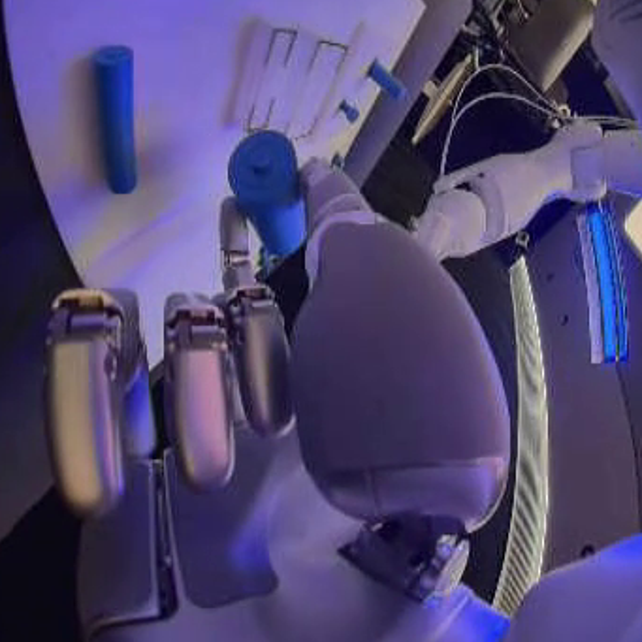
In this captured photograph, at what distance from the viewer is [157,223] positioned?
0.13 meters

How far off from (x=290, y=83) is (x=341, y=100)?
0.341 ft

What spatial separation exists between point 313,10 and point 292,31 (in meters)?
0.03

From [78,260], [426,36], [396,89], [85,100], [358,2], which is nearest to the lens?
[85,100]

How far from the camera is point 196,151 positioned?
12.0cm

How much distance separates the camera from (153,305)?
0.612 feet

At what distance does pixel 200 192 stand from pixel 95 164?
0.08 m

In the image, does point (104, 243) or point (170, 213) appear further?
point (170, 213)

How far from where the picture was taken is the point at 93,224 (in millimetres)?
89

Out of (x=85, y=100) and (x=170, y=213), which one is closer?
(x=85, y=100)

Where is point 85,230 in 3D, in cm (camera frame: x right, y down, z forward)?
(-11.6, -3.1, 8.6)

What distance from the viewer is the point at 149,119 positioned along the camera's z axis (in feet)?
0.26

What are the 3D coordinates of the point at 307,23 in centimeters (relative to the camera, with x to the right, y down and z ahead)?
(-0.4, -14.5, 11.0)

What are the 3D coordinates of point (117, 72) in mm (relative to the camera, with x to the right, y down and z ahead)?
(-63, -60, 45)

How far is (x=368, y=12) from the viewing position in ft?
0.46

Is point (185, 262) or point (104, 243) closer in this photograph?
point (104, 243)

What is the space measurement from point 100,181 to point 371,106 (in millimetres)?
359

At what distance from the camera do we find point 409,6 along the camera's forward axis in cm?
17.4

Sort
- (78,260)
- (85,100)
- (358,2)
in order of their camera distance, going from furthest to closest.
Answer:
(358,2) → (78,260) → (85,100)

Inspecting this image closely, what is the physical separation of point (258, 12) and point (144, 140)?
0.08 metres

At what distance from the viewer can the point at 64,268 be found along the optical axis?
0.09 meters

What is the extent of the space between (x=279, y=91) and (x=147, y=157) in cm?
8.6

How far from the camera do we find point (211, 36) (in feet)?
0.24
